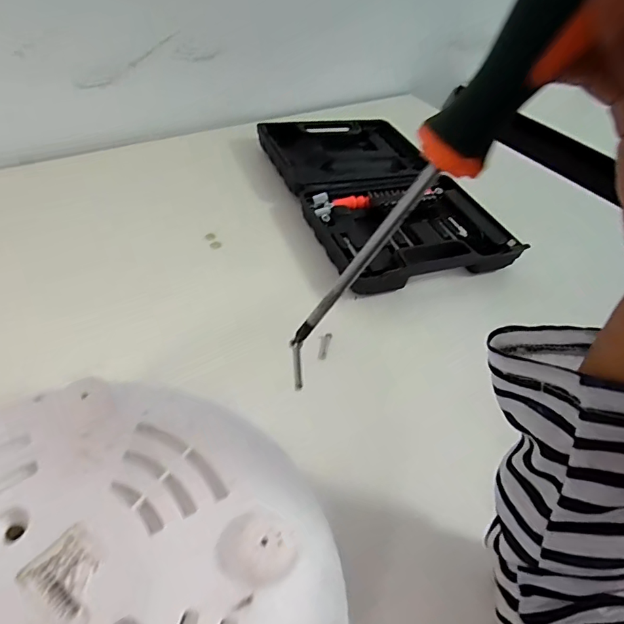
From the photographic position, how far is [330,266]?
1.590ft

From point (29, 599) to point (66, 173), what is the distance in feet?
1.899

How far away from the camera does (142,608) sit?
0.165 m

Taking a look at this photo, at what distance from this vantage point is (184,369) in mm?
434

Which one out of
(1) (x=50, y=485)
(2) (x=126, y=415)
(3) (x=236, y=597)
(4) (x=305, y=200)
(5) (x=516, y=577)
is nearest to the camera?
(3) (x=236, y=597)

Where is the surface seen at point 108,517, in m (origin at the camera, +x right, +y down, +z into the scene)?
(-0.082, 0.082, 0.184)

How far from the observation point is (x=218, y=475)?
0.200 m

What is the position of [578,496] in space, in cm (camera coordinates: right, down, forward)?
(11.6, 8.0, 20.0)

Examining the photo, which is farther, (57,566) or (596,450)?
(596,450)

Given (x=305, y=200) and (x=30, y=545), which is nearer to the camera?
(x=30, y=545)

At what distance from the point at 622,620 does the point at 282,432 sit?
0.888 ft

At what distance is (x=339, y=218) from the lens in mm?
537

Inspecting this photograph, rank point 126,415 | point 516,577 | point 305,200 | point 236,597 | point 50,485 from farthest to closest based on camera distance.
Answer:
point 305,200
point 516,577
point 126,415
point 50,485
point 236,597

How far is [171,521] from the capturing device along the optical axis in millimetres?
186

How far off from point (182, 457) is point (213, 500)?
2.4 centimetres

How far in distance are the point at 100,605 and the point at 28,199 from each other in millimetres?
550

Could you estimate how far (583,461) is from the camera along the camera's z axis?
0.195 m

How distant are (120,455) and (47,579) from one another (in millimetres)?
50

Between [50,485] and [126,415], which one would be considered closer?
[50,485]

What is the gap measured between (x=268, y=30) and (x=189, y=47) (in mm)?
110

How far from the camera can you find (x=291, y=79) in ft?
2.153

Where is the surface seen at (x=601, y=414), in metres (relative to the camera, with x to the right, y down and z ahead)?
(0.116, 0.041, 0.184)

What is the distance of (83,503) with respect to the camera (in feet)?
0.610
